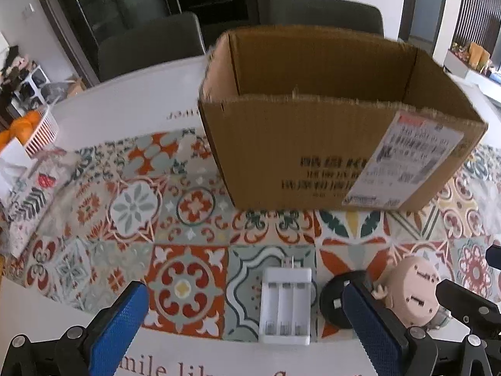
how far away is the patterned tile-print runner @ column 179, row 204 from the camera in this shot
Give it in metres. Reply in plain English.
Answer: Seen from the camera, the patterned tile-print runner @ column 179, row 204 lies at a depth of 0.286 metres.
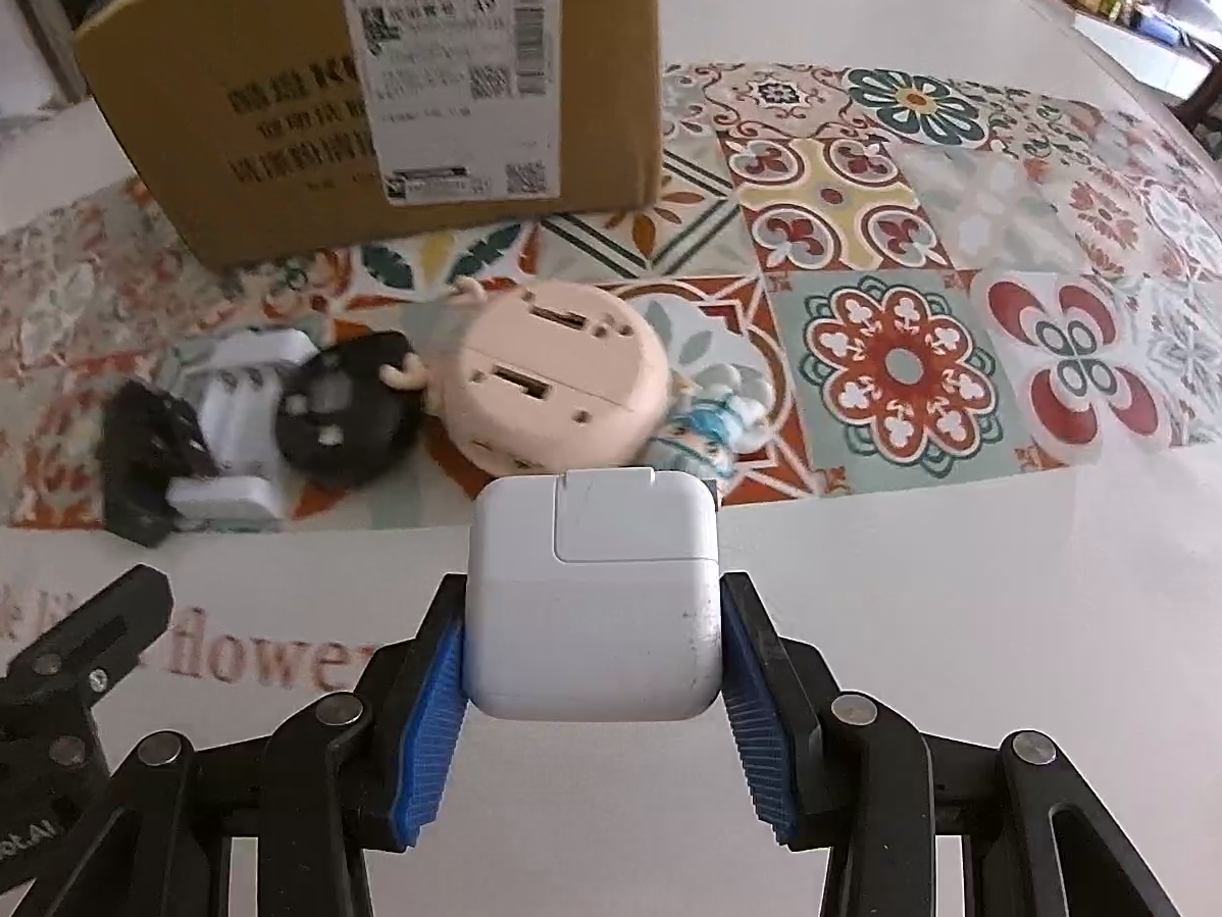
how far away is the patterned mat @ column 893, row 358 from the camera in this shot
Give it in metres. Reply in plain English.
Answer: Seen from the camera, the patterned mat @ column 893, row 358 lies at a depth of 0.217 metres.
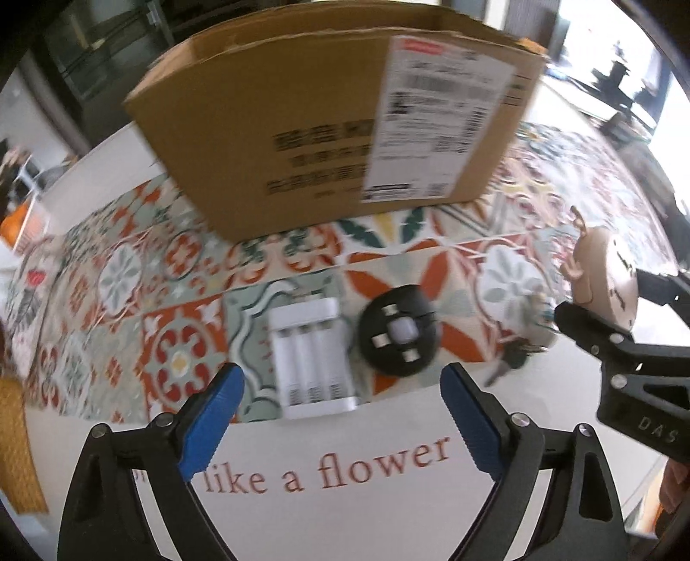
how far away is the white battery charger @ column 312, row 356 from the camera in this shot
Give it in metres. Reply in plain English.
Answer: Seen from the camera, the white battery charger @ column 312, row 356 lies at a depth of 0.169 metres.
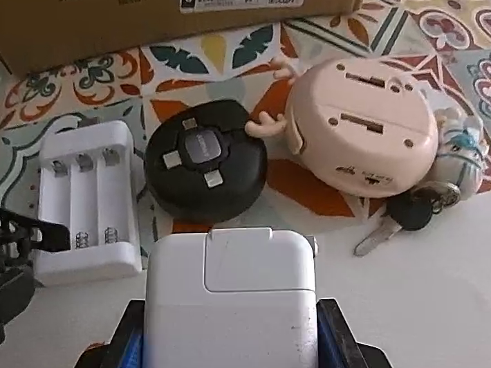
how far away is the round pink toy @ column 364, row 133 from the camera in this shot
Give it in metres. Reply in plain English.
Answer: Seen from the camera, the round pink toy @ column 364, row 133 lies at a depth of 0.166 metres.
